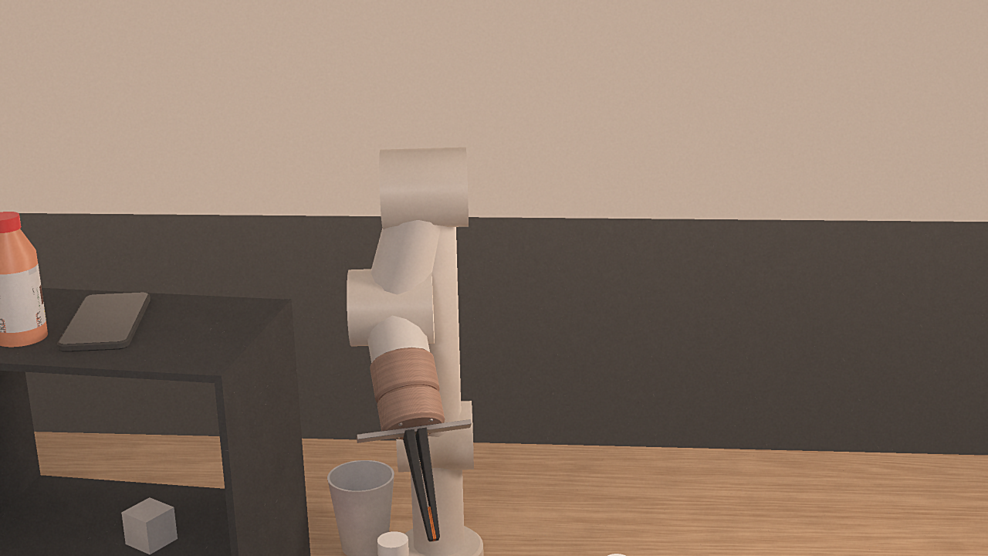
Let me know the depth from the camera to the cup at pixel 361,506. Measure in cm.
Roughly 178 cm
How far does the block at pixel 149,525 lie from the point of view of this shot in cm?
Roughly 138 cm
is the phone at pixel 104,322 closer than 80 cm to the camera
No
